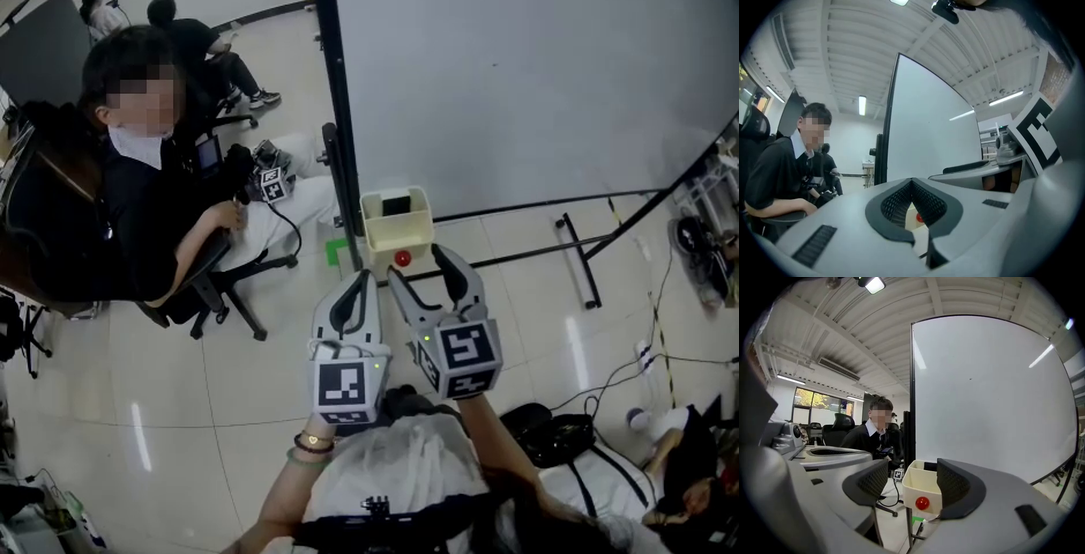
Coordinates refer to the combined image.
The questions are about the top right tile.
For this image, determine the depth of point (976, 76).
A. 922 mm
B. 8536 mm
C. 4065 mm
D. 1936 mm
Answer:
D
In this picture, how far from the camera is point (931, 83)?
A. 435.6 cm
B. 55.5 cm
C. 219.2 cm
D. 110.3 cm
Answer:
B
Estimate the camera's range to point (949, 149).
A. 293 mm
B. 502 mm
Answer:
B
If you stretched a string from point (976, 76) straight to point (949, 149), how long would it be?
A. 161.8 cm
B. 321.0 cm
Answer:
B
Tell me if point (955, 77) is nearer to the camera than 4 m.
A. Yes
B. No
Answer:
A
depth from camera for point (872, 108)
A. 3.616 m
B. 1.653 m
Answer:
A
